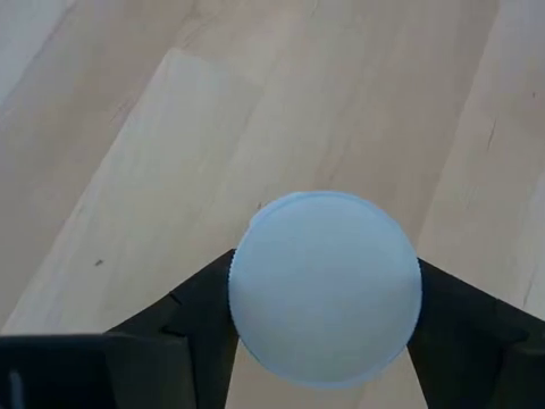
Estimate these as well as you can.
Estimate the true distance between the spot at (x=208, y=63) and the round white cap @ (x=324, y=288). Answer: 5.4 inches
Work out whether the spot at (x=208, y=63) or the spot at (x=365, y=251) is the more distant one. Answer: the spot at (x=208, y=63)
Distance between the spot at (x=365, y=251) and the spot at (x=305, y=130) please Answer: 4.0 inches
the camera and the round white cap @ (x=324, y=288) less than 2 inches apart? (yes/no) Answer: no
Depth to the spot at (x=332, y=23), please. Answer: 7.8 inches
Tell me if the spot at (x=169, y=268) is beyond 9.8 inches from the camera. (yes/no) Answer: no
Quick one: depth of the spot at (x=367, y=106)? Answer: 7.4 inches
